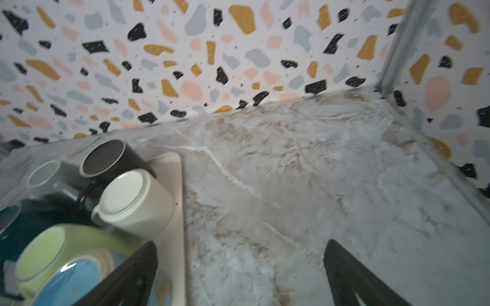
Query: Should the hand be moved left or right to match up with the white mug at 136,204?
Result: Left.
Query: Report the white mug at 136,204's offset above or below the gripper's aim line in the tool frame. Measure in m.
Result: Down by 0.086 m.
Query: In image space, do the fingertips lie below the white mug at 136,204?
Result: Yes.
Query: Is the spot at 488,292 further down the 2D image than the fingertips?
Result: Yes.
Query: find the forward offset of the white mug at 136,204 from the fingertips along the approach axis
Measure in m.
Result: 0.126 m.
